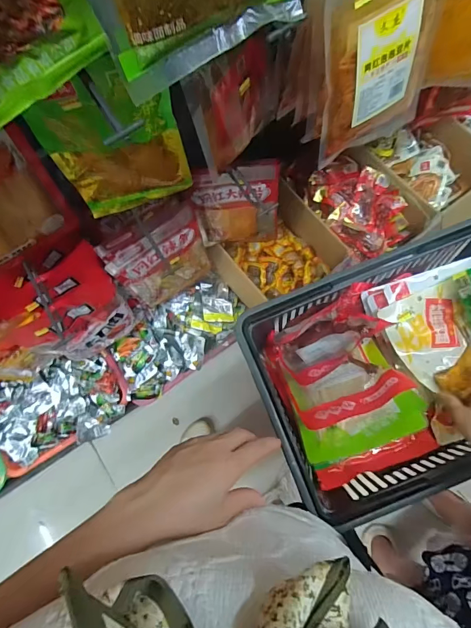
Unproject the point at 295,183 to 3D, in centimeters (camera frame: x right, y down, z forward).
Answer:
(17.2, -37.2, 107.2)

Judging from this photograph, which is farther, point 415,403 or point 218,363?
point 218,363

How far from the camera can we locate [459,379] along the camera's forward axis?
54.9 cm

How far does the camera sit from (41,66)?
11.62 inches

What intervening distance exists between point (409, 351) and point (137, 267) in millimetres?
494

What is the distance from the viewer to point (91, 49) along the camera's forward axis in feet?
1.018

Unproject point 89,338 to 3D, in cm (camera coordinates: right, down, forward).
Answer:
(-29.4, 4.9, 76.4)

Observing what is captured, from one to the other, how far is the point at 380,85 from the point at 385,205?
0.546 m

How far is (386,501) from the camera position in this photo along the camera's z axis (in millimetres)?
503

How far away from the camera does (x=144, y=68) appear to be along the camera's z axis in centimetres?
29.7

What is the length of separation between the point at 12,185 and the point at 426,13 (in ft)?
1.823

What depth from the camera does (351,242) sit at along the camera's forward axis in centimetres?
100.7

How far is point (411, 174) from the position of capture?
109.2 centimetres

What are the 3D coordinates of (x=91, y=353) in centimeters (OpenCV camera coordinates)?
(-39.0, 10.7, 102.0)

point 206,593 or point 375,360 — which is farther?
point 375,360

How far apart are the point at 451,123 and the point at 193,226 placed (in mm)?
811

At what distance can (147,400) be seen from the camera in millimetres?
994

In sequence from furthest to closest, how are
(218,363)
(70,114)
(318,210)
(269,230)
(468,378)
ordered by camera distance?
(218,363), (318,210), (269,230), (468,378), (70,114)

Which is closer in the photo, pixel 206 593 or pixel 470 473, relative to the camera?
pixel 206 593

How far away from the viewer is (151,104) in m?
0.444

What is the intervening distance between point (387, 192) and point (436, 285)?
513mm

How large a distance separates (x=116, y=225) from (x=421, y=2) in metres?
0.581

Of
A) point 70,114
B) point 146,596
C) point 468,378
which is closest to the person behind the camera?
point 146,596
